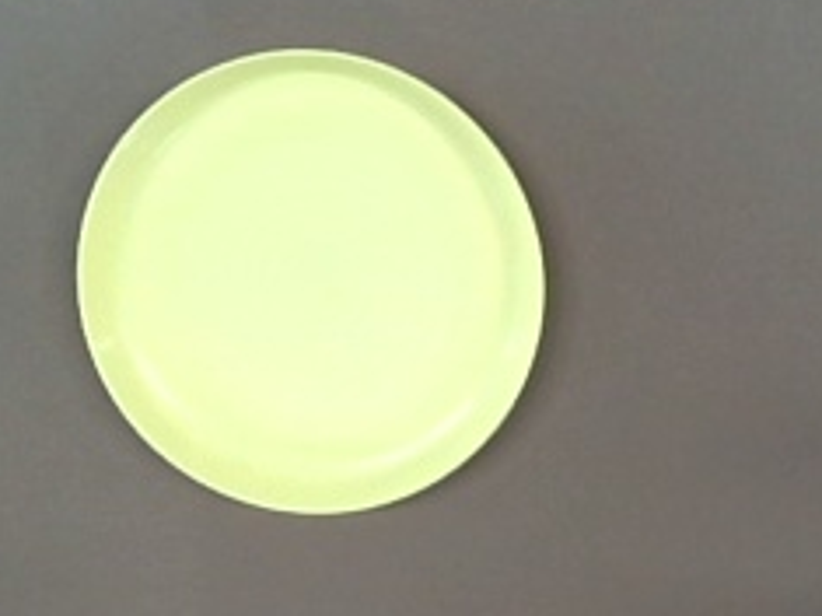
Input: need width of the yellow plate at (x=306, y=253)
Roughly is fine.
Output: about 19 cm
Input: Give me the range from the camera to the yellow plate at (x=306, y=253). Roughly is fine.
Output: about 55 cm
